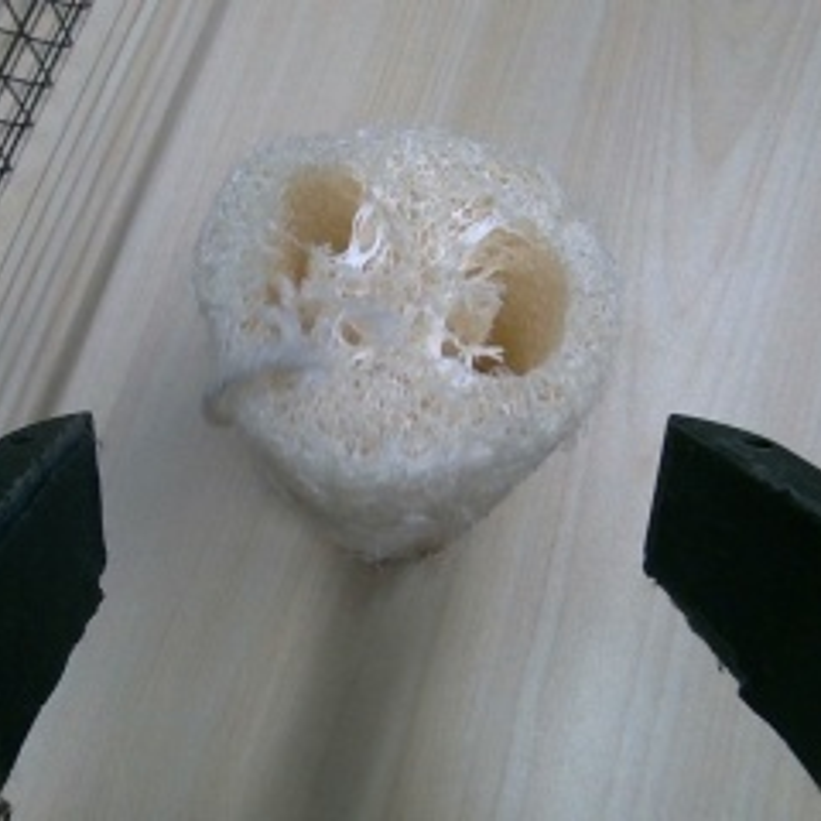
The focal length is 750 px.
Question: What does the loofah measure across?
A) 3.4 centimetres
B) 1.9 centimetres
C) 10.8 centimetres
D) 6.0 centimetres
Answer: D

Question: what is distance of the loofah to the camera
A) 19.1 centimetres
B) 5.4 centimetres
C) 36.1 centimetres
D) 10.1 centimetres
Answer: D

